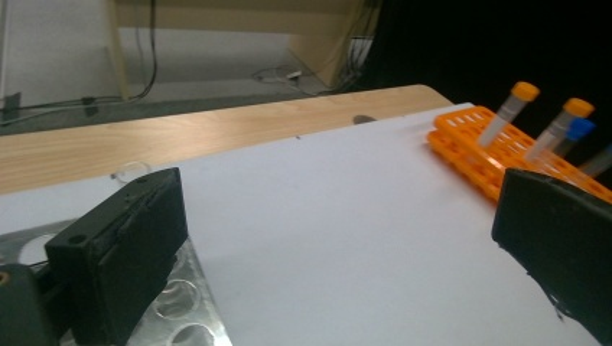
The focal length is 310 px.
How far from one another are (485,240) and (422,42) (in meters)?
1.25

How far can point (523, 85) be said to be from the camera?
1.077ft

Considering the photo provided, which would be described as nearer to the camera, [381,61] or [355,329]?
[355,329]

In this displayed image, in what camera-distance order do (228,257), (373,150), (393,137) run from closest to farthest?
(228,257) → (373,150) → (393,137)

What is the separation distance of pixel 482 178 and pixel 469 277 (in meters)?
0.14

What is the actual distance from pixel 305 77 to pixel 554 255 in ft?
6.71

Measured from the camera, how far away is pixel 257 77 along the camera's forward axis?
1874 mm

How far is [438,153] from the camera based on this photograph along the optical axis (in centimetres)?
43.2

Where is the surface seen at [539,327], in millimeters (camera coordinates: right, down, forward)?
(204, 135, 271)

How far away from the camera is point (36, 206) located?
237 mm

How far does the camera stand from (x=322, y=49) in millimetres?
1947

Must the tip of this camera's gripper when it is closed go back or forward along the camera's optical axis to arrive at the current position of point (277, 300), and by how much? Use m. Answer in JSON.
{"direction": "forward", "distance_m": 0.118}

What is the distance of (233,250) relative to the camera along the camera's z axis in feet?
0.83

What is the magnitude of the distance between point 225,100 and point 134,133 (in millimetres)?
1326

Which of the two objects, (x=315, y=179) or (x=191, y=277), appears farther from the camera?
(x=315, y=179)

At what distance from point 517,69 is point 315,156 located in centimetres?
98.6

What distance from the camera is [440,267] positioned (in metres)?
0.29

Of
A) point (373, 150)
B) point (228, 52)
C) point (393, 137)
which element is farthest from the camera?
point (228, 52)

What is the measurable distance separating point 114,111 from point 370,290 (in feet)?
4.81

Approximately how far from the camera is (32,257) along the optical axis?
0.21 meters

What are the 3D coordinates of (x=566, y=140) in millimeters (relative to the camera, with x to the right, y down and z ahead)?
(270, -34, 322)

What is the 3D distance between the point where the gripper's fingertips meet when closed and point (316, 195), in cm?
20.8

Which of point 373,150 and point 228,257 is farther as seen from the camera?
point 373,150

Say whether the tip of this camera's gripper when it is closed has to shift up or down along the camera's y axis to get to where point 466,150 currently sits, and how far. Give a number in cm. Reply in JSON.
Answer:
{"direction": "up", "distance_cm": 3.5}

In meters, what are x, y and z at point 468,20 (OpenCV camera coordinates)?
(0.600, -0.562, 1.147)

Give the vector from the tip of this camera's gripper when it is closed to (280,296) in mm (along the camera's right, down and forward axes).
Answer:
(-28, 85, 121)

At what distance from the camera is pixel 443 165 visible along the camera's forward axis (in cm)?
41.7
